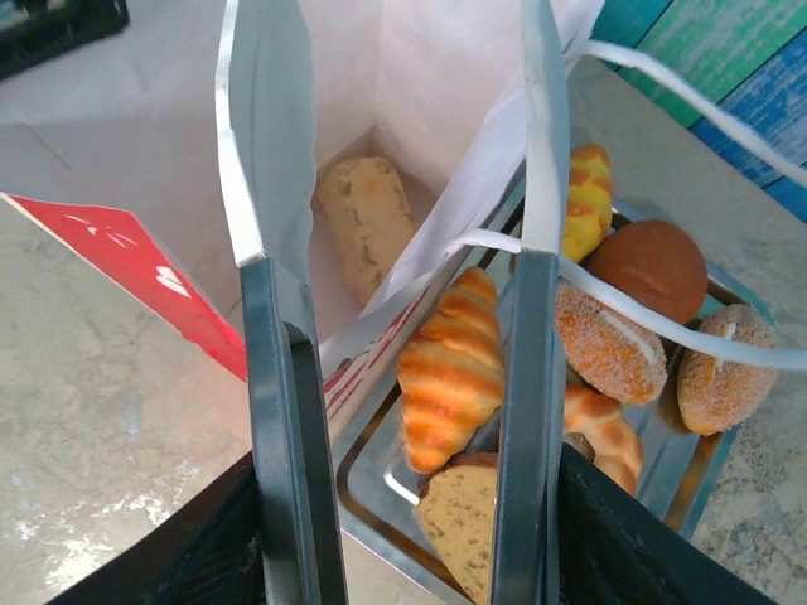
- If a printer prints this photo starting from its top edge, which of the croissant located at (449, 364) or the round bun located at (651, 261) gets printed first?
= the round bun
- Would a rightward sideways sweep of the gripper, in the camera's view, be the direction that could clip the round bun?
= yes
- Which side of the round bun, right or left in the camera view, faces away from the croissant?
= right
